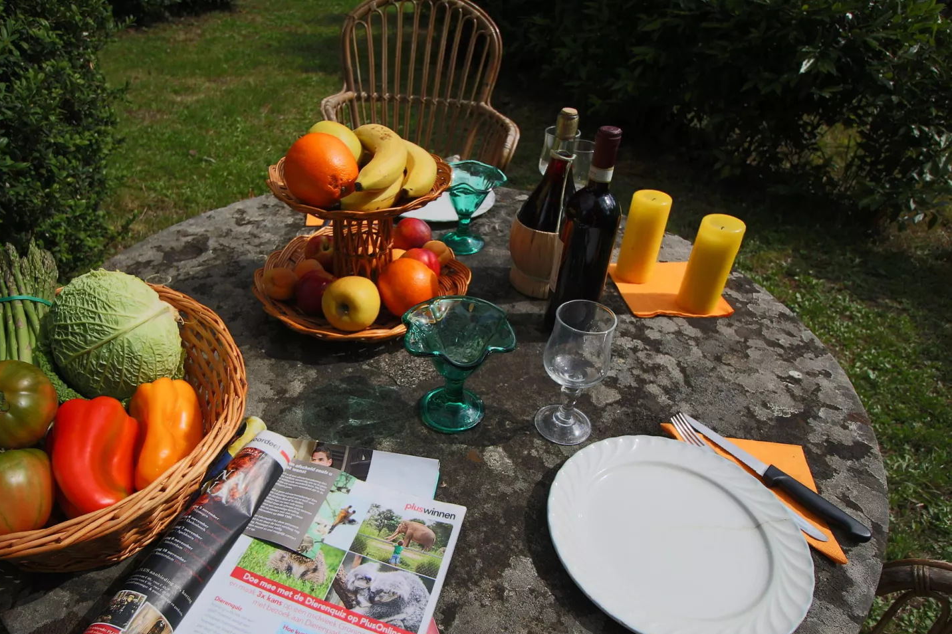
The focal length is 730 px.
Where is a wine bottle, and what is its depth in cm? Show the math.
Position in the image: (587, 230)
Edge pixels: (548, 329), (615, 126)
Size in pixels = sqrt((615 - 548)^2 + (329 - 126)^2) = 214 px
True size: about 24.9 cm
Distance from the camera = focal length * true size / size in pixels = 730 * 24.9 / 214 = 84.9 cm
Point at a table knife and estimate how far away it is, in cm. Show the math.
Position in the image: (788, 486)
Edge pixels: (685, 417), (869, 539)
Size in pixels = sqrt((869 - 685)^2 + (539 - 417)^2) = 221 px
True size: about 21.6 cm
Distance from the camera = focal length * true size / size in pixels = 730 * 21.6 / 221 = 71.3 cm
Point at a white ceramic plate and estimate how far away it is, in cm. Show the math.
Position in the image: (681, 545)
Edge pixels: (557, 474), (805, 615)
Size in pixels = sqrt((805 - 557)^2 + (615 - 474)^2) = 285 px
True size: about 26.0 cm
Distance from the camera = focal length * true size / size in pixels = 730 * 26.0 / 285 = 66.6 cm
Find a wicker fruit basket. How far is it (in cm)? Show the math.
Position in the image: (318, 323)
Edge pixels: (256, 298), (465, 292)
Size in pixels = sqrt((465 - 256)^2 + (298 - 292)^2) = 209 px
True size: about 26.3 cm
Distance from the camera = focal length * true size / size in pixels = 730 * 26.3 / 209 = 91.9 cm
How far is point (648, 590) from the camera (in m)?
0.628
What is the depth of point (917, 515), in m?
1.284
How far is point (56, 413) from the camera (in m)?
0.693
